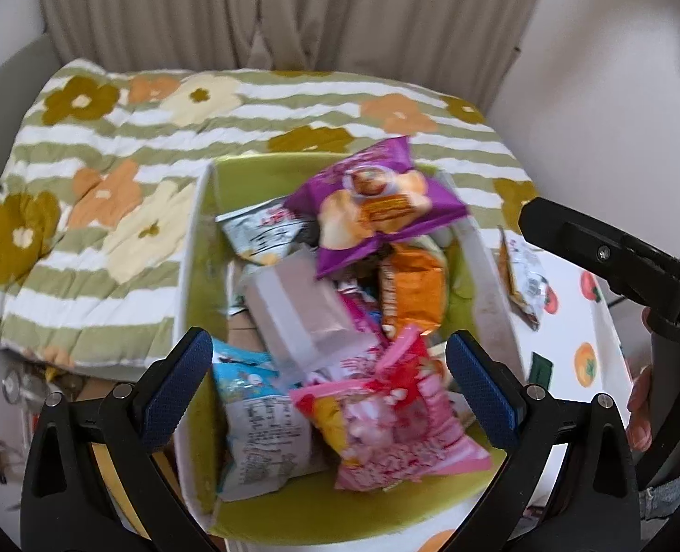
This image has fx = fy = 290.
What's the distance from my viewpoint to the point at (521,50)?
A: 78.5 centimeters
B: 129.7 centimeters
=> A
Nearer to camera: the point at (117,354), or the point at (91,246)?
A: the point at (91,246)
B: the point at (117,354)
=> B
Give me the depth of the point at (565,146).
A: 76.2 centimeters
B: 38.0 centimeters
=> A
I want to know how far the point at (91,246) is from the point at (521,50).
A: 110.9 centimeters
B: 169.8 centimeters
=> B
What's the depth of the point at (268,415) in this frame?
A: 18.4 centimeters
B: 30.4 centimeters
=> A
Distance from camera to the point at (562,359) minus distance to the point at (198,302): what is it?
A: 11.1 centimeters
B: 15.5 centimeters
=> B
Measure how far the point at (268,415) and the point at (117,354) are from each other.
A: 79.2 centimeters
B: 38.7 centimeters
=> B
